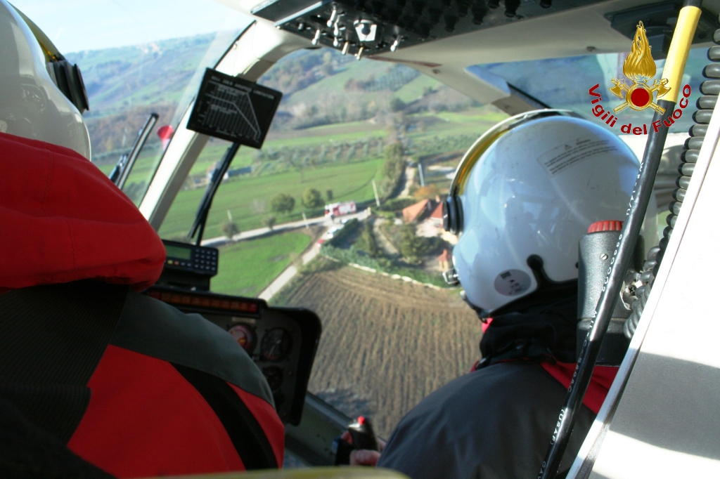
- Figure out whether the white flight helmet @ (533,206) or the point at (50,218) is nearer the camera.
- The point at (50,218)
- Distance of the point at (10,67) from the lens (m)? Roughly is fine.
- 0.75 metres
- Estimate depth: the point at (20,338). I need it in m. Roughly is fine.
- 0.56 metres
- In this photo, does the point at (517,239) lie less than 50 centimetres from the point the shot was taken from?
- No
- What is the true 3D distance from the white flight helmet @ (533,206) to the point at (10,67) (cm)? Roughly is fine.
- 61 centimetres
